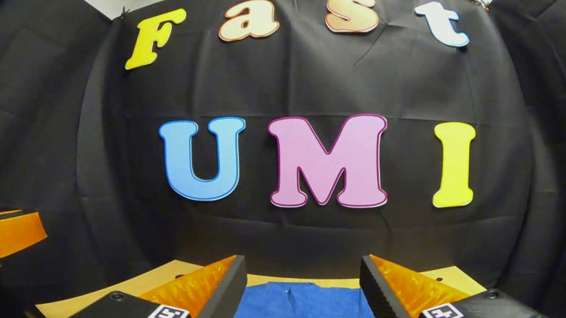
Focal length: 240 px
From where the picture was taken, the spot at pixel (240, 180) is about 75 centimeters away.
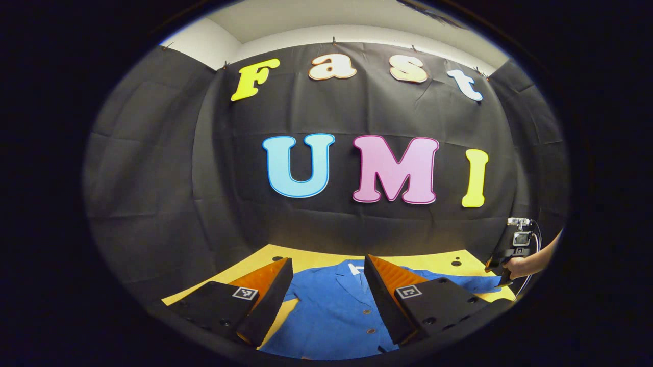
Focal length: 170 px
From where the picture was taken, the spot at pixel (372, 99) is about 54 centimeters away.
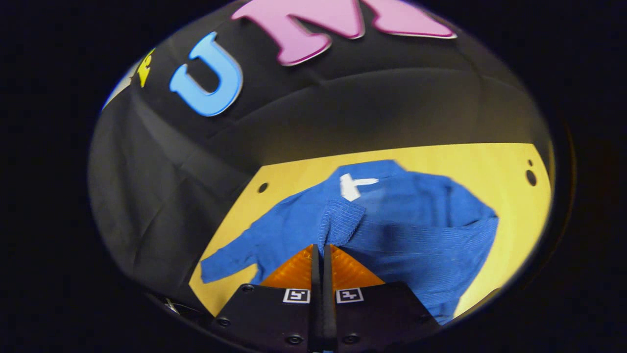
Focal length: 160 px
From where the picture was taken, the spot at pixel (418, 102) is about 23 centimeters away.
